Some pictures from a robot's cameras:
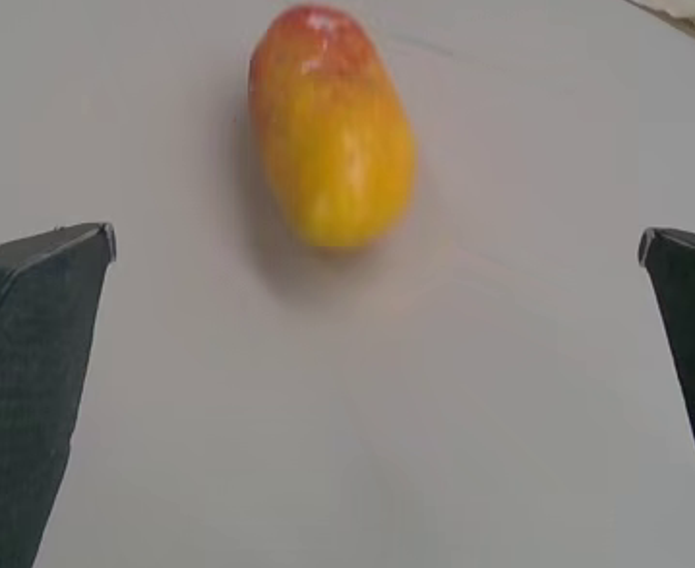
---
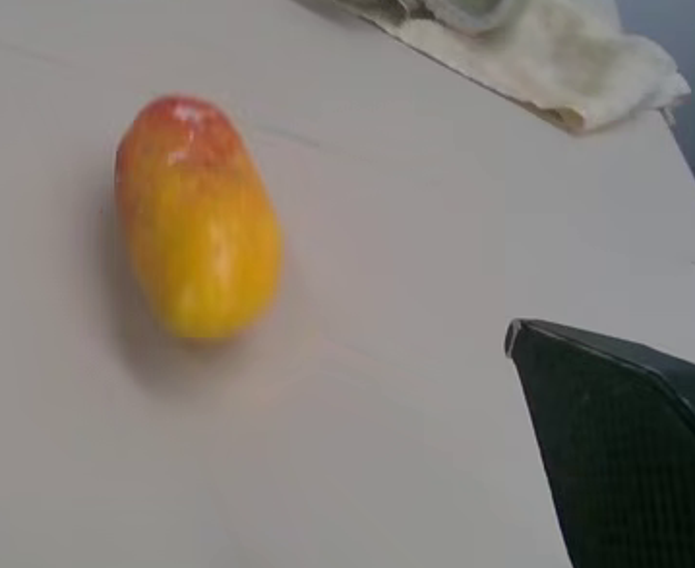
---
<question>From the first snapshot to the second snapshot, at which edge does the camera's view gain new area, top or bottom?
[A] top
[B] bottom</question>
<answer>A</answer>
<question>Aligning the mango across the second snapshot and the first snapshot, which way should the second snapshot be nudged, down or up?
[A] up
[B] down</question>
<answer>A</answer>
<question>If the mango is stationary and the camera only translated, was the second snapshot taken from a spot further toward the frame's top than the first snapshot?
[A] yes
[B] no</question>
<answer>A</answer>
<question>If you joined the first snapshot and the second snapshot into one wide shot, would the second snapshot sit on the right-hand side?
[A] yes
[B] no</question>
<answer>A</answer>
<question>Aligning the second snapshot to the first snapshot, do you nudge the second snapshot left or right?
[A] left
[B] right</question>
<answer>B</answer>
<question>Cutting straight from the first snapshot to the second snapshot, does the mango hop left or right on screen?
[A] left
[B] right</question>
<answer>A</answer>
